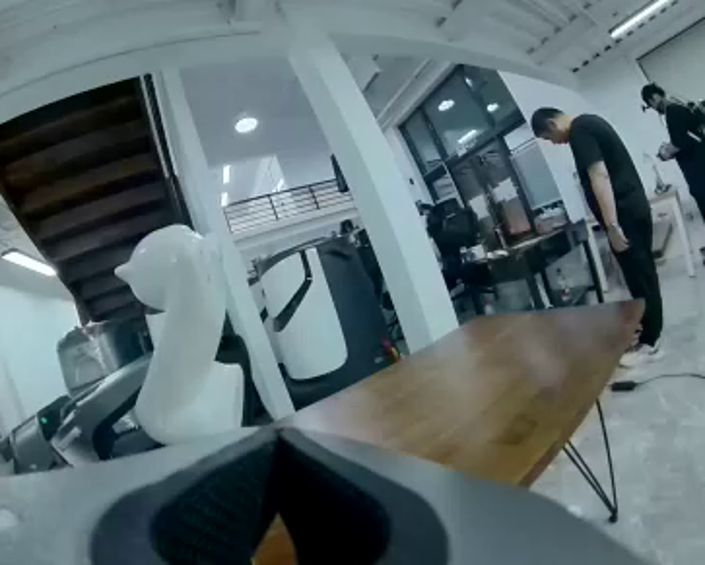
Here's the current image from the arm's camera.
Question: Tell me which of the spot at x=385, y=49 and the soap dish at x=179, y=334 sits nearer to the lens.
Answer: The soap dish at x=179, y=334.

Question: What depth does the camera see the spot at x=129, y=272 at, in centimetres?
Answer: 14.8 centimetres.

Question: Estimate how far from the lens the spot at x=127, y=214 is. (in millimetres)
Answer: 1947 millimetres.

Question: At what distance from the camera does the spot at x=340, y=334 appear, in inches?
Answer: 69.6 inches.

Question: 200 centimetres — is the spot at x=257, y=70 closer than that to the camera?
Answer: No.

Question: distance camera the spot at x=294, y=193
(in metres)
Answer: 7.034 metres.

